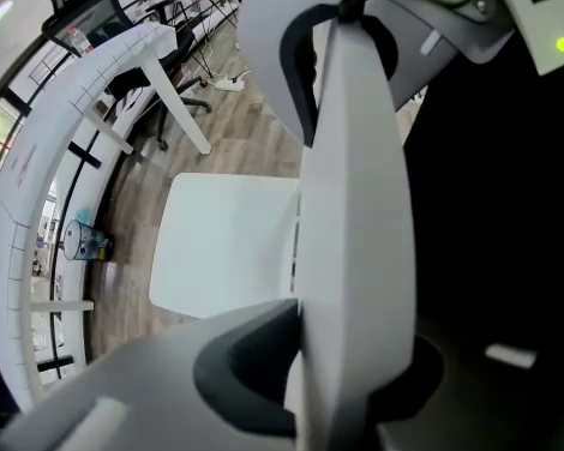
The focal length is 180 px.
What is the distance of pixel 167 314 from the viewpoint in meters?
0.834

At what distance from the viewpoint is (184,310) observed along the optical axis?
429 mm

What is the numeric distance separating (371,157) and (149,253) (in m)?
1.172

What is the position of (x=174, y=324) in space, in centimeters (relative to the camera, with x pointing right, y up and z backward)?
(-54.9, -49.9, -81.8)

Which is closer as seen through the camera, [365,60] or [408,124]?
[365,60]

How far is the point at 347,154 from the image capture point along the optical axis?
0.190 feet

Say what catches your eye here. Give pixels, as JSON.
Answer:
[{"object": "backrest", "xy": [354, 215]}]

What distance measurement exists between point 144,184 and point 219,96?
0.794 meters

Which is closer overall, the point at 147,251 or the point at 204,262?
the point at 204,262

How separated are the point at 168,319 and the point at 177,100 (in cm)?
103.1

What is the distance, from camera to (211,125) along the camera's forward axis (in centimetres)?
106.9

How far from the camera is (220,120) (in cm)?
107.1

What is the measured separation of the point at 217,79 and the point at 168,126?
0.543 metres

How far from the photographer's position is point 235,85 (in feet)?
3.694

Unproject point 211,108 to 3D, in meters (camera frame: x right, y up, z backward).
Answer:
(-0.515, 0.802, -1.106)

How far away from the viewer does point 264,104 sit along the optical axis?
106.5 centimetres

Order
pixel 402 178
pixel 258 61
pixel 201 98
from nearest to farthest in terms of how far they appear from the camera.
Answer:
pixel 402 178
pixel 258 61
pixel 201 98

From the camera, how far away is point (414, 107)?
0.973 meters
